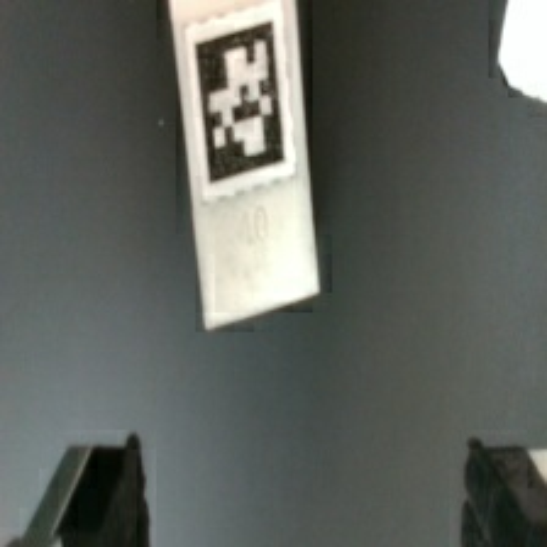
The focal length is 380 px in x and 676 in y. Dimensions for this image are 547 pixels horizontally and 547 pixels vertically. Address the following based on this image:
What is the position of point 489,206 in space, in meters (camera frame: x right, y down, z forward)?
(0.073, -0.012, 0.133)

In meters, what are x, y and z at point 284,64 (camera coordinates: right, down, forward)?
(0.002, -0.029, 0.098)

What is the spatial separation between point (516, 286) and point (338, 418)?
6.7 centimetres

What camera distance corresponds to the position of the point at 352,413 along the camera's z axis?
0.14 m

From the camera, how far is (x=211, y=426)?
0.443 ft

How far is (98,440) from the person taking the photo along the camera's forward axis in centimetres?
13.4

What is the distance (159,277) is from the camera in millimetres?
131

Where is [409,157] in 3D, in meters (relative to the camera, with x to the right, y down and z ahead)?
(0.045, -0.021, 0.131)

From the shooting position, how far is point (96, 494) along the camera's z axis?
0.07 meters

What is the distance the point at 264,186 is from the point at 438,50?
0.07 meters

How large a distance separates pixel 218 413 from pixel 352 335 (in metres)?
0.05

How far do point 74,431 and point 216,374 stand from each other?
0.163 ft

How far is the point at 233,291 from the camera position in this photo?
0.10 meters

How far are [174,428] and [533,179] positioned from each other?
13.3 centimetres

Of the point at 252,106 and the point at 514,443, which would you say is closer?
the point at 252,106

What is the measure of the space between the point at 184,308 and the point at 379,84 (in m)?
0.08

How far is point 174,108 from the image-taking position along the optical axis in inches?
5.02

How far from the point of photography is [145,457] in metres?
0.14

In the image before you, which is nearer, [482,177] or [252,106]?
[252,106]

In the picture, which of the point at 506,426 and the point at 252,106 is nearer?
the point at 252,106

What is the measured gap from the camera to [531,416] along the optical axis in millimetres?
138
